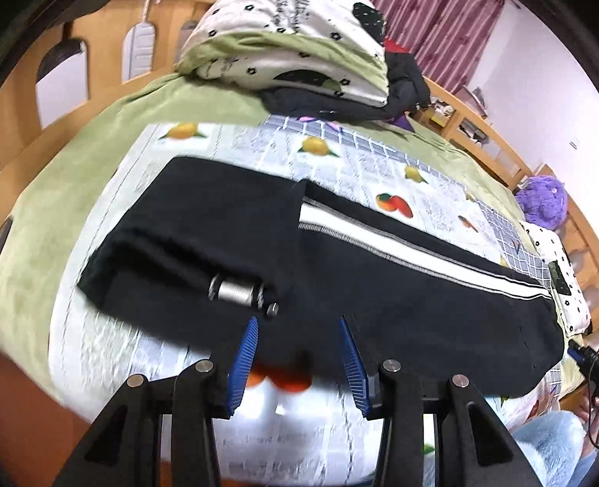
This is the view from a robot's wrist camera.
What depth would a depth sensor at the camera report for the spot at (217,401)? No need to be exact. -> 2 inches
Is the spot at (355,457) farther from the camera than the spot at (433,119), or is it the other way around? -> the spot at (433,119)
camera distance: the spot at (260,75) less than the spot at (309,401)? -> no
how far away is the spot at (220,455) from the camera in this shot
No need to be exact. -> 5 inches
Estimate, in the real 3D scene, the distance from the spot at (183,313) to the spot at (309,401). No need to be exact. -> 5 inches
